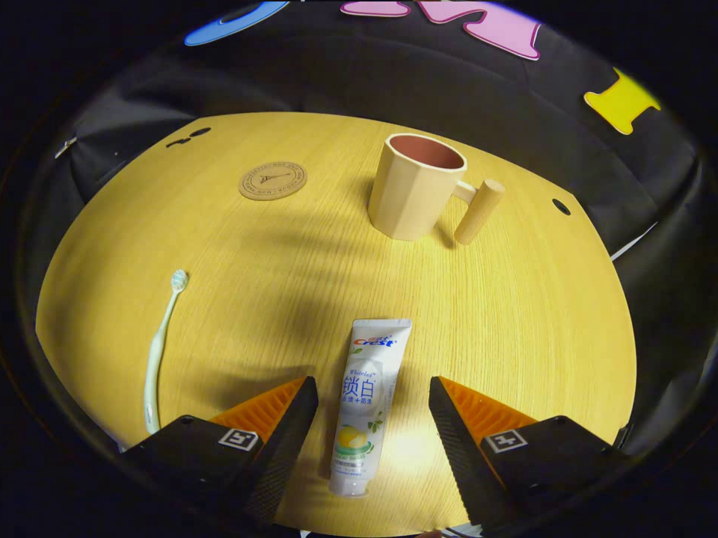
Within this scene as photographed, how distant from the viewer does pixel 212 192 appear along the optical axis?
0.846ft

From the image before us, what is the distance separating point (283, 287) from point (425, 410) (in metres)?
0.162

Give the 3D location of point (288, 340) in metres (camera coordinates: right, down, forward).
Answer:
(-0.054, 0.061, 0.171)

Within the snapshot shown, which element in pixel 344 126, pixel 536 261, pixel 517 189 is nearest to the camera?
pixel 536 261

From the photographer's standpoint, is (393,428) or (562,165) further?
(562,165)

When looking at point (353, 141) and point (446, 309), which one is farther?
point (353, 141)

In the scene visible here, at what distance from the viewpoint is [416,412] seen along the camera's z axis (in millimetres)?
147

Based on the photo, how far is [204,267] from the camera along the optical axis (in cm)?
19.7

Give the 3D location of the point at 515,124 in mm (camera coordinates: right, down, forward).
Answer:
(320, -352, 334)

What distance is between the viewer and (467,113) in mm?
357

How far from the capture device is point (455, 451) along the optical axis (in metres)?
0.071

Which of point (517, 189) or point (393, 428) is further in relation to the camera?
point (517, 189)

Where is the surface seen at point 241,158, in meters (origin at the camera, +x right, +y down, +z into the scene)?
(-0.188, -0.196, 0.309)

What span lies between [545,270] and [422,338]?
0.699 feet

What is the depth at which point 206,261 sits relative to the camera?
0.659ft

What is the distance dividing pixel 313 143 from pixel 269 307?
322 mm

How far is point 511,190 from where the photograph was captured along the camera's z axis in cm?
35.2

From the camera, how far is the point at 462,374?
0.167 meters

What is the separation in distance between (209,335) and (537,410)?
1.015ft

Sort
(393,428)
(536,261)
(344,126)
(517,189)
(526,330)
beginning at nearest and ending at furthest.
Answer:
(393,428) < (526,330) < (536,261) < (517,189) < (344,126)

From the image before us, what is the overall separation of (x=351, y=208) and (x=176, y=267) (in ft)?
0.663

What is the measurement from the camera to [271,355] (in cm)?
16.2

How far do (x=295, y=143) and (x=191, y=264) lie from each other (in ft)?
0.934
